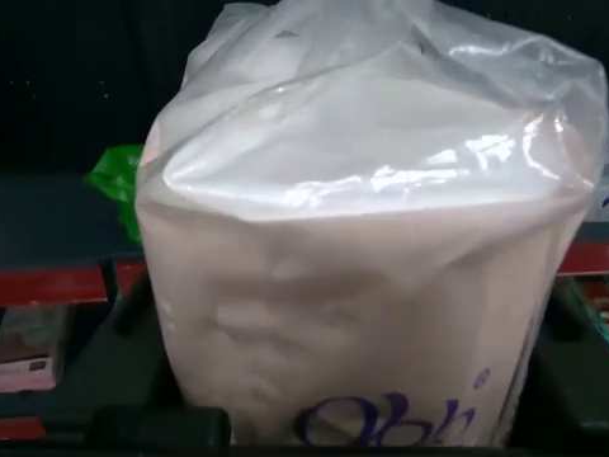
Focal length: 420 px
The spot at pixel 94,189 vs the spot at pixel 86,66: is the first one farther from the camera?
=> Nope.
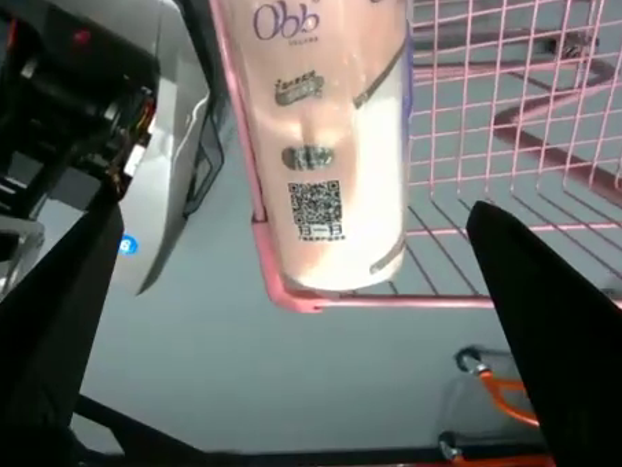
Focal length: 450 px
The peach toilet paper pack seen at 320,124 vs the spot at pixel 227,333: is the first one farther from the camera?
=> Nope.
